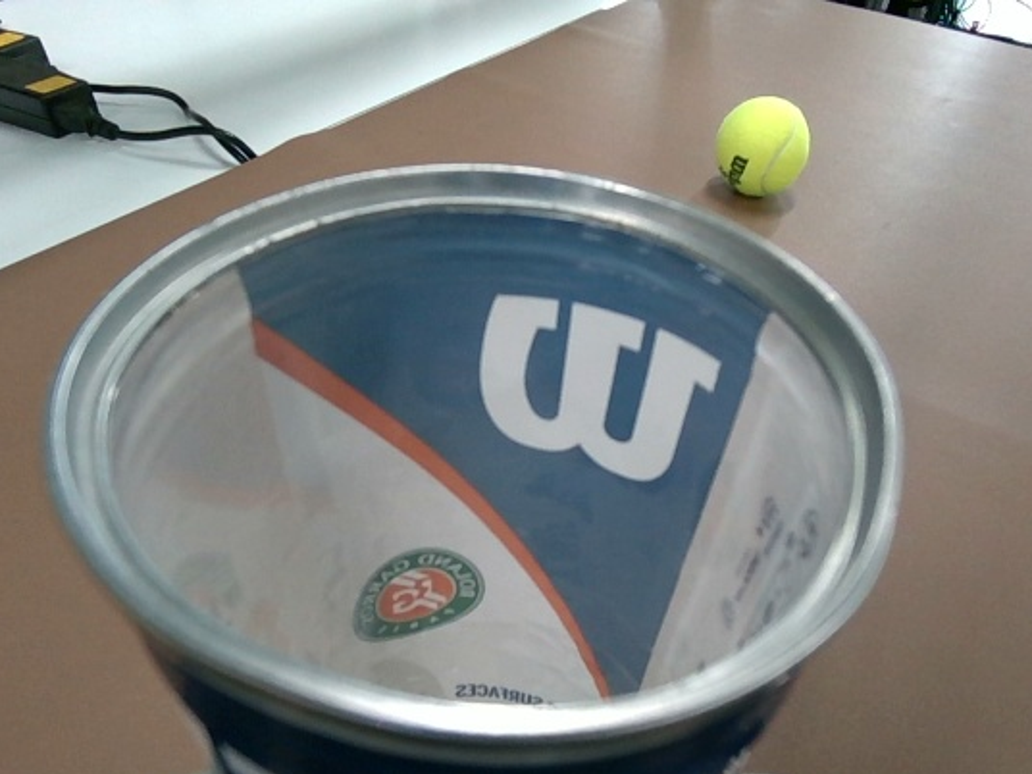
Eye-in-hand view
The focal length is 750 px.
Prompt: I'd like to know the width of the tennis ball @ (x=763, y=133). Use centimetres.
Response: 6 centimetres

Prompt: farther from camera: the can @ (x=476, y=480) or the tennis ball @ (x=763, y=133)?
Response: the tennis ball

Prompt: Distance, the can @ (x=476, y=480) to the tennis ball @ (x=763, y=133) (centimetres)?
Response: 49 centimetres

